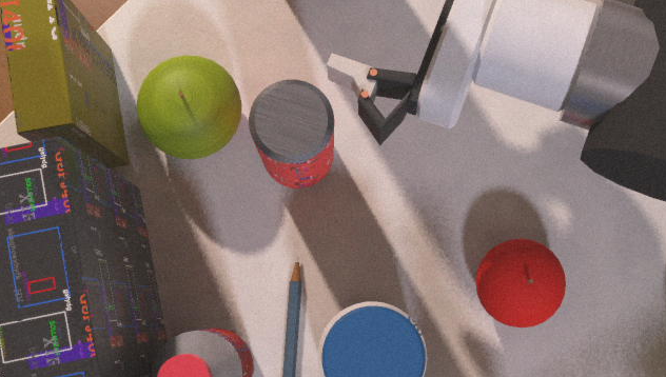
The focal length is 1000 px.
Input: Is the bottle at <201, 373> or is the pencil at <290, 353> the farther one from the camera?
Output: the pencil
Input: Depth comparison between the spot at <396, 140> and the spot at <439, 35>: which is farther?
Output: the spot at <396, 140>
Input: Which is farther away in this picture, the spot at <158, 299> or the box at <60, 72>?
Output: the spot at <158, 299>
